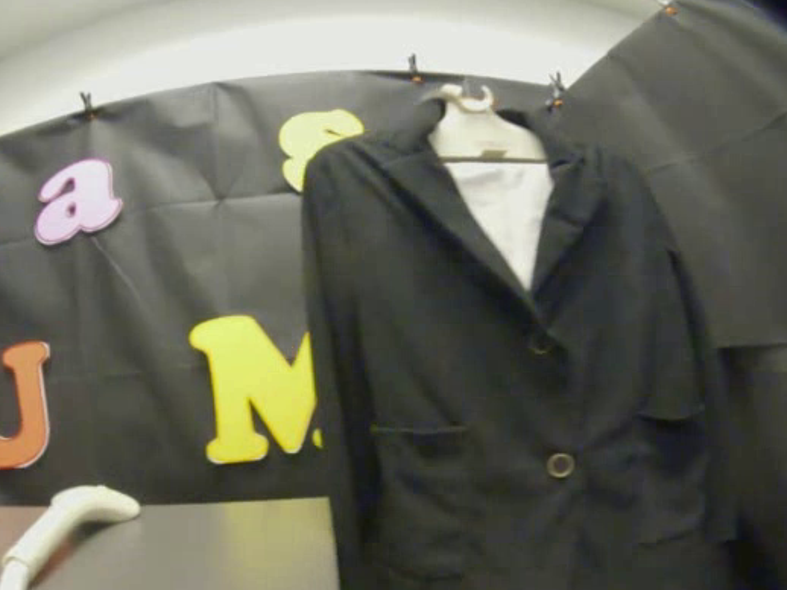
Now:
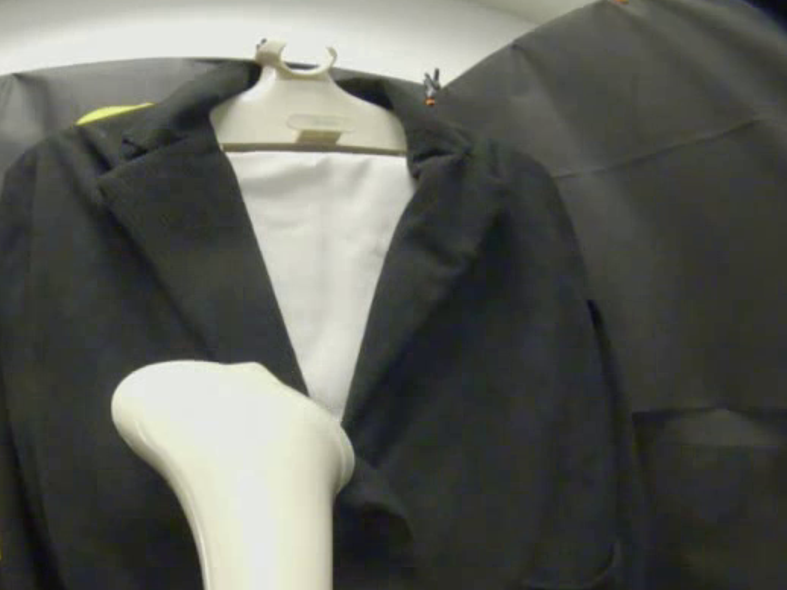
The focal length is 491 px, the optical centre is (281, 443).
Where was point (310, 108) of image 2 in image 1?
[485, 135]
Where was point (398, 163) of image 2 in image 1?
[542, 168]
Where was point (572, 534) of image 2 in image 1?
[663, 387]
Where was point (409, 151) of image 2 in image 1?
[547, 160]
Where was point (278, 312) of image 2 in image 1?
[491, 250]
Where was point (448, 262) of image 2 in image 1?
[574, 226]
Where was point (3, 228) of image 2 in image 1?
[315, 210]
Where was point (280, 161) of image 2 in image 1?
[475, 169]
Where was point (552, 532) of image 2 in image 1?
[650, 384]
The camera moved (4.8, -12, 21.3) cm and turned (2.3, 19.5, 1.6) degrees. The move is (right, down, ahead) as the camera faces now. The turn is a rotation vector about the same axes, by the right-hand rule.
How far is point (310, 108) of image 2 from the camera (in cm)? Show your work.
Match in image 1: (485, 135)
Lens distortion: too large to triangulate
Estimated depth ≈ 26.1 cm
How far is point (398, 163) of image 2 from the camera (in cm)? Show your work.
Match in image 1: (542, 168)
Lens distortion: too large to triangulate
Estimated depth ≈ 25.6 cm
